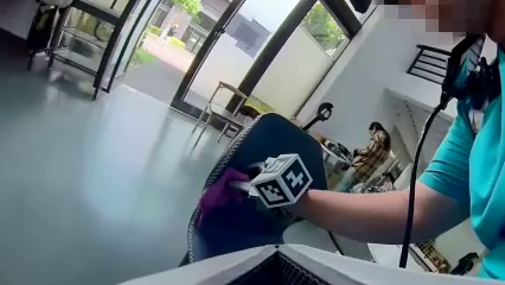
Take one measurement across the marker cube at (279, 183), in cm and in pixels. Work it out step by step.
Real size ≈ 10.4 cm
Opposite edges: (260, 196), (306, 167)
Size in the image = sqrt((306 - 260)^2 + (196 - 167)^2) = 54 px
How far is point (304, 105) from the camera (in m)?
2.93
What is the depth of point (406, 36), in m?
2.53
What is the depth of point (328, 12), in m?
2.24
